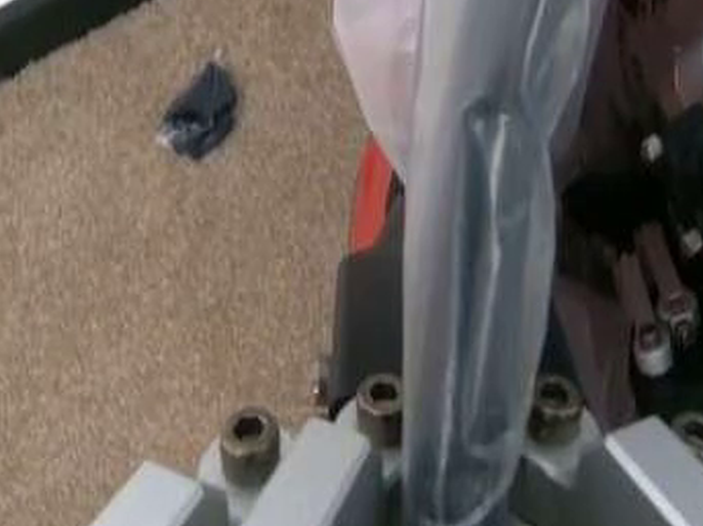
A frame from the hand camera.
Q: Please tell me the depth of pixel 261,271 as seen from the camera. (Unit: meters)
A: Around 0.474 m.
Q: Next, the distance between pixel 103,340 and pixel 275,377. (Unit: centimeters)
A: ~12.3 cm
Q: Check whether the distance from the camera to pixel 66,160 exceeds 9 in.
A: Yes
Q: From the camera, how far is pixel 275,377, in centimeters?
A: I'd say 45.8 cm.
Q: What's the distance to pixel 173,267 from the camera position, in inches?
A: 18.8 in from the camera.
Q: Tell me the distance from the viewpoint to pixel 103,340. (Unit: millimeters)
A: 469 mm.
